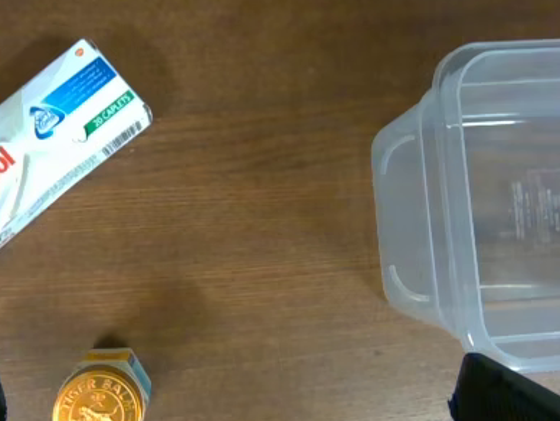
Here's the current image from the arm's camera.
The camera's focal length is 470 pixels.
The distance between the lens and the surface at column 442, row 2 is 31.0 cm.
From where the picture was taken, the surface at column 179, row 38 is about 27.1 cm away.
The distance between the lens and the surface at column 310, row 365 is 27.2 cm.
